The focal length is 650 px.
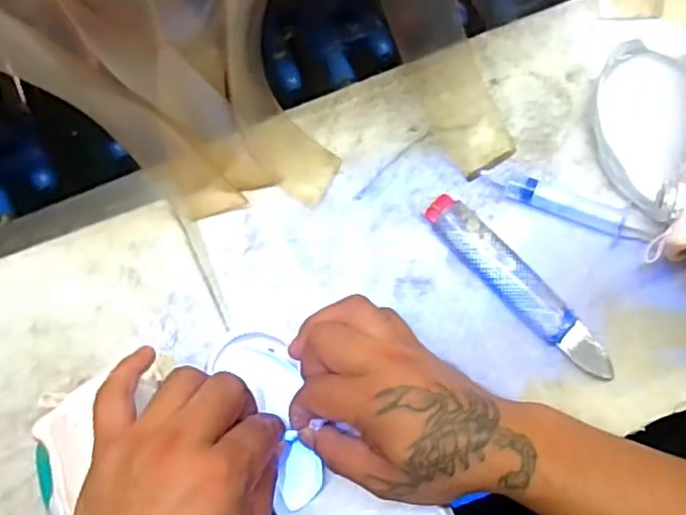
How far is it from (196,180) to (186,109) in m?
0.074

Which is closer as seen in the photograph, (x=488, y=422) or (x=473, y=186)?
(x=488, y=422)

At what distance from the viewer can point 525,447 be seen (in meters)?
0.340

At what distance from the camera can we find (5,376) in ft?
1.588

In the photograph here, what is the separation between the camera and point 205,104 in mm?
414

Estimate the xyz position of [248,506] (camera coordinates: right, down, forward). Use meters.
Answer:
(-0.048, 0.129, 0.338)

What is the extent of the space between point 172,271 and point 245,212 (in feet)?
0.211

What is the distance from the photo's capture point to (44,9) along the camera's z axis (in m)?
0.373

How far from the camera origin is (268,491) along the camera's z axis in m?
0.361

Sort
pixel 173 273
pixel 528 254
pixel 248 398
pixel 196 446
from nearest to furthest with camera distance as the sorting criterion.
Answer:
pixel 196 446, pixel 248 398, pixel 528 254, pixel 173 273

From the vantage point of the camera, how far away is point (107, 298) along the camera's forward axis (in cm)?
48.4

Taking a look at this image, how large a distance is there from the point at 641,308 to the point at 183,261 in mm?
316

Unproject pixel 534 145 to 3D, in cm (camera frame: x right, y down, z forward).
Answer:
(13.5, -7.8, 45.2)

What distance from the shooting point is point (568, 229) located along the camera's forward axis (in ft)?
1.420

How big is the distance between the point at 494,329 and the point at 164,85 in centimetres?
24.1

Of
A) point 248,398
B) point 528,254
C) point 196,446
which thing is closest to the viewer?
point 196,446

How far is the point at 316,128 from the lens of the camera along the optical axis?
48.1cm

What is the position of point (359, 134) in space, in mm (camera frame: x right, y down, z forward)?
(15, -84, 478)

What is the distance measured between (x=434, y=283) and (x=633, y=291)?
5.32 inches

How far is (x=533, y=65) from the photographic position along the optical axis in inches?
18.25

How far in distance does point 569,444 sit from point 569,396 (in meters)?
0.075

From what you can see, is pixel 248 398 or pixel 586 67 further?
pixel 586 67

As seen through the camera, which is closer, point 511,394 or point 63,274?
point 511,394
